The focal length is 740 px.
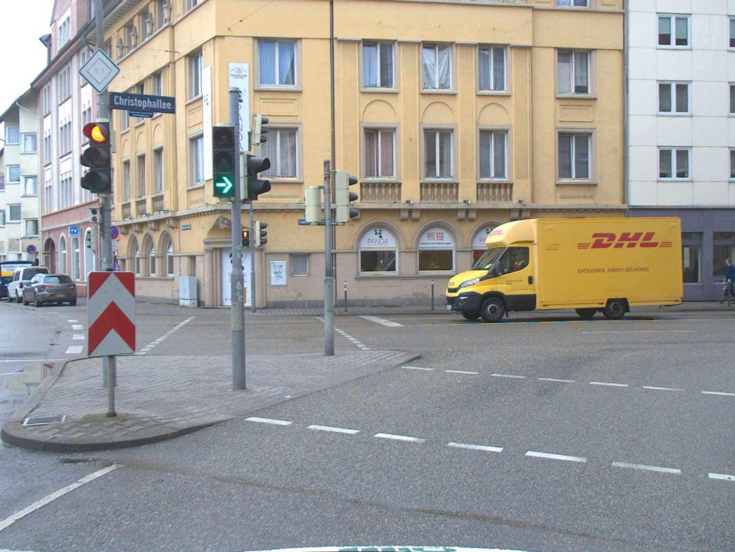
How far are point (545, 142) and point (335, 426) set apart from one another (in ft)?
80.6

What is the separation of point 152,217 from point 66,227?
670 inches

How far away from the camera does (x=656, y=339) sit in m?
15.6

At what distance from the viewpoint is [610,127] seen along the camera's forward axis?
3019 cm

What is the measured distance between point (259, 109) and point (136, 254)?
12.9 metres

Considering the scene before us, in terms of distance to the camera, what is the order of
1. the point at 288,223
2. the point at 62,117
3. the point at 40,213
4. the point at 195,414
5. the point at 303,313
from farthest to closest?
the point at 40,213
the point at 62,117
the point at 288,223
the point at 303,313
the point at 195,414

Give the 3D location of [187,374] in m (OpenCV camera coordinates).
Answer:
(-2.45, 1.28, 10.06)

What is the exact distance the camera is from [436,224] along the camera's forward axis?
29263mm

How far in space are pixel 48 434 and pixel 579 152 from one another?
90.3ft

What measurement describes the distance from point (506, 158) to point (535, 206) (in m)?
2.14

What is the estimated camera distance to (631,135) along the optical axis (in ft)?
99.8

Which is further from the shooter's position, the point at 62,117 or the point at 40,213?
the point at 40,213

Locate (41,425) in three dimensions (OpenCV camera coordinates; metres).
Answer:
(-3.05, 1.33, 6.90)

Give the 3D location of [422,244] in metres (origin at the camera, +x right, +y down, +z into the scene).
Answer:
(2.18, -1.18, 29.36)

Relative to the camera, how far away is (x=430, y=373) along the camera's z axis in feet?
36.0

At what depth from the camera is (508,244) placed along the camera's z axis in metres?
21.2

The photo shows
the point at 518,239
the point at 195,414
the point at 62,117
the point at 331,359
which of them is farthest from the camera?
the point at 62,117

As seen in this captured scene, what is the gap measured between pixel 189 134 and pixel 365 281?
9.26 m

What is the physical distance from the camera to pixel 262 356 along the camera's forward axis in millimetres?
12659

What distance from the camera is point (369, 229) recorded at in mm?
28978

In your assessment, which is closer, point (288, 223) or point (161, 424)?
point (161, 424)

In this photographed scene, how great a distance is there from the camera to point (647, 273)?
71.4ft

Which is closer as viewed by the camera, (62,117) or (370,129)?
(370,129)
